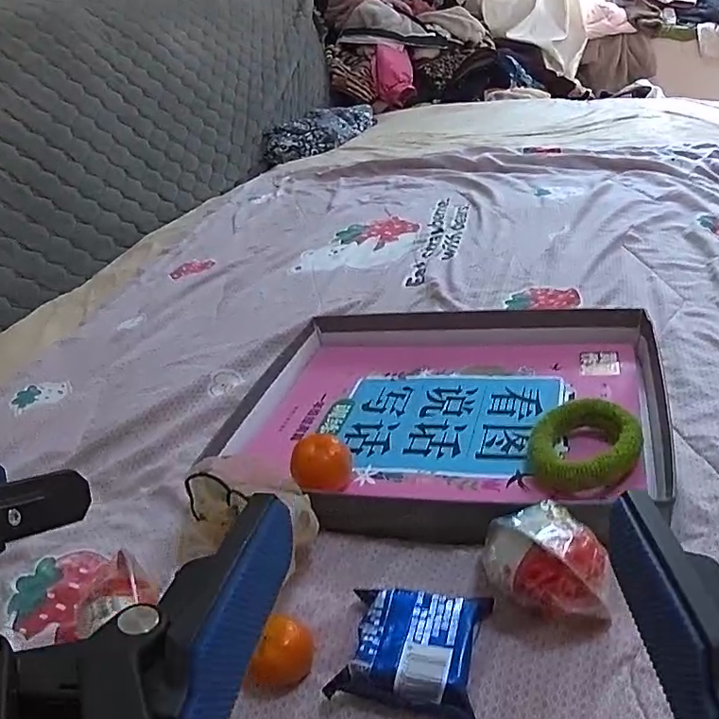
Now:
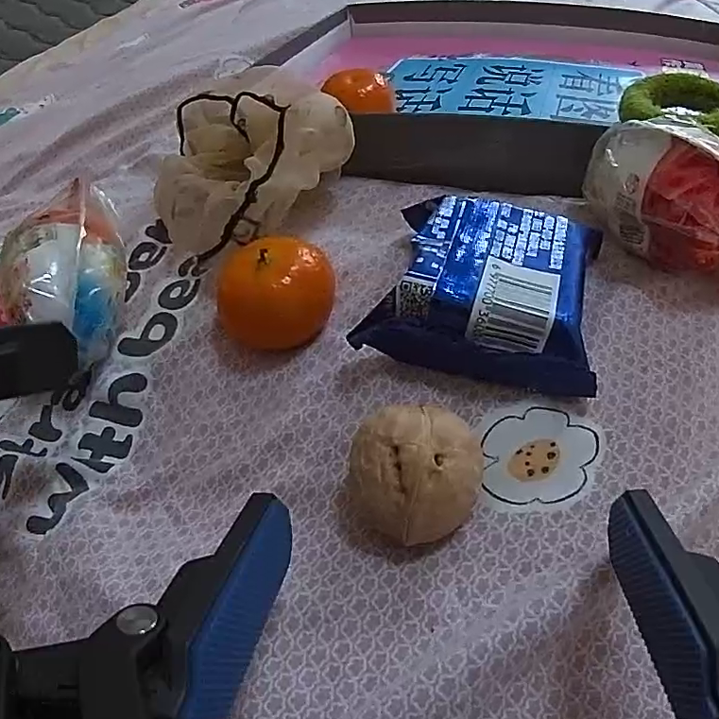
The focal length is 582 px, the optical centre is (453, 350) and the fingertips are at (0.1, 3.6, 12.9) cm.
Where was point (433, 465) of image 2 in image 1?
out of view
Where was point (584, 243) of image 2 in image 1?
[473, 617]
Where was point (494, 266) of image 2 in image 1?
[409, 648]
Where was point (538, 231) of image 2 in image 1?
[440, 613]
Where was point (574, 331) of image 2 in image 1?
[461, 688]
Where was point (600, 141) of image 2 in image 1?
[491, 525]
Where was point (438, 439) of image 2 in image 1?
out of view
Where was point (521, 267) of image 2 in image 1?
[427, 646]
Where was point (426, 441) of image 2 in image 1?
out of view
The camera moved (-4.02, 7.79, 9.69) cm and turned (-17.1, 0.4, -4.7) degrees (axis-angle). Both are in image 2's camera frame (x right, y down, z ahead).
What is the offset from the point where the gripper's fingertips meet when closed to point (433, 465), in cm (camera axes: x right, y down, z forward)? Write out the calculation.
Same point in image 1: out of view, so can't triangulate
Estimated depth ≈ 12.9 cm
Right of the camera = (x − centre x) × depth / focal length = (433 − 453) × 12.9 / 582 = -0.4 cm
Down from the camera = (y − centre y) × depth / focal length = (465 − 350) × 12.9 / 582 = 2.5 cm
Offset = (right, down, depth) − fingertips = (-0.4, 2.5, 12.9) − (0.1, 3.6, 12.9) = (-0.5, -1.1, 0.0) cm
Between the fingers? maybe
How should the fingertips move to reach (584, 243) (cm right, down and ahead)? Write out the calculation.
Same point in image 1: (473, 617)
Lens distortion: too large to triangulate
Estimated depth ≈ 17.4 cm
Right of the camera = (x − centre x) × depth / focal length = (584 − 453) × 17.4 / 582 = 3.9 cm
Down from the camera = (y − centre y) × depth / focal length = (243 − 350) × 17.4 / 582 = -3.2 cm
Offset = (right, down, depth) − fingertips = (3.9, -3.2, 17.4) − (0.1, 3.6, 12.9) = (3.8, -6.8, 4.5) cm
Between the fingers? no
